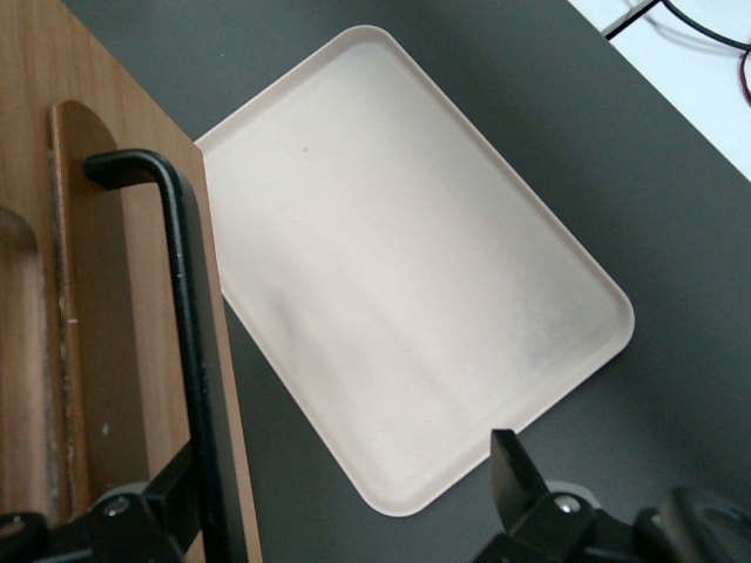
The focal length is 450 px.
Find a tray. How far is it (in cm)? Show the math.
Position in the image: (415, 296)
Endpoints: (257, 97), (520, 430)
Size in pixels = sqrt((520 - 257)^2 + (430 - 97)^2) = 424 px
True size ≈ 37.7 cm
Distance = focal length * true size / size in pixels = 450 * 37.7 / 424 = 40.0 cm
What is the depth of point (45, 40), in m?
0.15
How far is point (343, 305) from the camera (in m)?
0.39
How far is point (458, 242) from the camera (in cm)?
38.9
